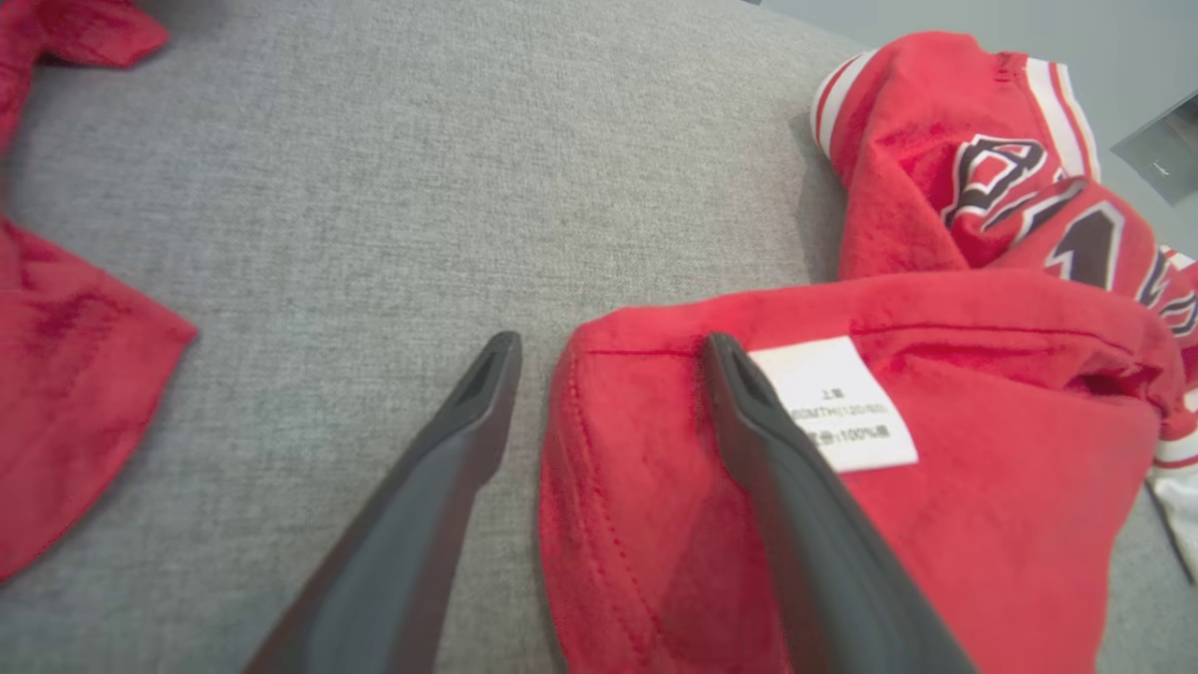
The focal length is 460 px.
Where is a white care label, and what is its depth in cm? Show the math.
Position in the image: (834, 399)
Edges: (797, 344), (880, 467)
Apparent span = √((880 - 797)² + (467 - 344)²) = 148 px
Actual span ≈ 3.1 cm
Depth = focal length · actual span / apparent span = 460 · 3.1 / 148 = 9.6 cm
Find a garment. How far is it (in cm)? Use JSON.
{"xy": [1008, 302], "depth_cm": 11.0}
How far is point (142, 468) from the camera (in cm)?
7.7
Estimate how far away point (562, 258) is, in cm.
12.5
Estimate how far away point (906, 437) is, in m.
0.092
